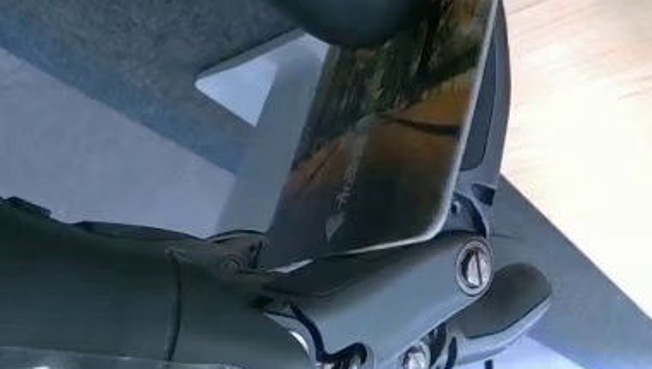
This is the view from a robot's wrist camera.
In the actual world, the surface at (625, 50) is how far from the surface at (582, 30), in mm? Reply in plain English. A string stretched from the surface at (625, 50) to the surface at (582, 30) would measure 22 mm.
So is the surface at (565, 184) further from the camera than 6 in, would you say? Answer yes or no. Yes
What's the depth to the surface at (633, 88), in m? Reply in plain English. The surface at (633, 88) is at a depth of 0.280 m.
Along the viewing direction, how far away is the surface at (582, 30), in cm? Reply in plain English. The depth of the surface at (582, 30) is 25.1 cm.
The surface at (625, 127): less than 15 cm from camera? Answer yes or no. No
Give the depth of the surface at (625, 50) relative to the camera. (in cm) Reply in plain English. The z-distance from the camera to the surface at (625, 50) is 26.0 cm.
